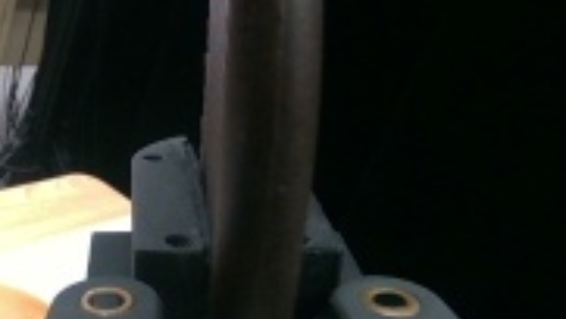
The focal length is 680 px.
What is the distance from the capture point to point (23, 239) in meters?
0.513

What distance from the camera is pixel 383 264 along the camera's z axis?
50.40 inches

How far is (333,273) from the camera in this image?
88 millimetres

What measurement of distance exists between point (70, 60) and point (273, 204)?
1478 millimetres

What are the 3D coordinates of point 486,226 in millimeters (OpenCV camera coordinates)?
(321, 112, 1196)

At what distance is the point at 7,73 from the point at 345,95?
101.7 cm

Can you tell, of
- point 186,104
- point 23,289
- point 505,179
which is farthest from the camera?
point 186,104

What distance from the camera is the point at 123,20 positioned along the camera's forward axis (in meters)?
1.459

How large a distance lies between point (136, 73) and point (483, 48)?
70.6cm

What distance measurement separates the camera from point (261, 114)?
0.231ft

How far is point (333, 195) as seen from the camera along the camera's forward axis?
1307mm

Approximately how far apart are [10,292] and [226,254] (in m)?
0.239

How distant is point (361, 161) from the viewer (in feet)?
4.184

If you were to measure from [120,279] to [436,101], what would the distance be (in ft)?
3.820

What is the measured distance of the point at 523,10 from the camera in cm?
112.8

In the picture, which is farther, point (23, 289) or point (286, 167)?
point (23, 289)

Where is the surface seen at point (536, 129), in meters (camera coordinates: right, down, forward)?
(0.377, -0.044, 1.147)

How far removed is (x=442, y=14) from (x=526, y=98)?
186 mm

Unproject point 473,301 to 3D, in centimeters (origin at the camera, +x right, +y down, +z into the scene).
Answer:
(31.0, 24.0, 121.9)

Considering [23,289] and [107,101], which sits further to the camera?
[107,101]

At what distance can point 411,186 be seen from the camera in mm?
1242

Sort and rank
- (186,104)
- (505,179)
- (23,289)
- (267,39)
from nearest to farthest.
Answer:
(267,39) → (23,289) → (505,179) → (186,104)
